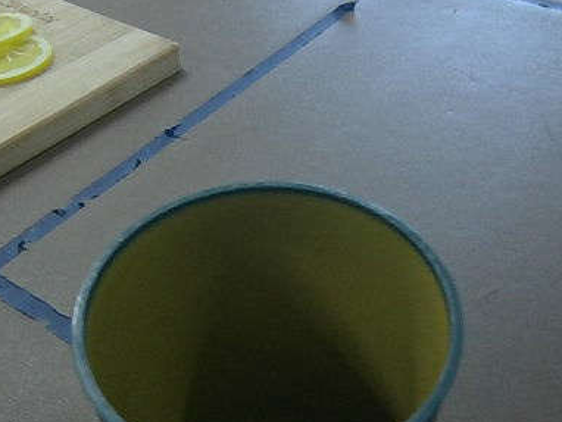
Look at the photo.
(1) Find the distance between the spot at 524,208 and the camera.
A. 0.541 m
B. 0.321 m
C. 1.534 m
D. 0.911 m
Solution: B
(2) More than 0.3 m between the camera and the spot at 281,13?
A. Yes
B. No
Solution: A
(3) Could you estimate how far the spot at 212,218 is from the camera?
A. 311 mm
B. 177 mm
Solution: B
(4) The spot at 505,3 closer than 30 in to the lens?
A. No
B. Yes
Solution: B
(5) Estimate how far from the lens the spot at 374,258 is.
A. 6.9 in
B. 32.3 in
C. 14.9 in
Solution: A
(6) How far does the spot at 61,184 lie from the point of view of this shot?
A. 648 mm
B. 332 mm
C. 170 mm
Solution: B
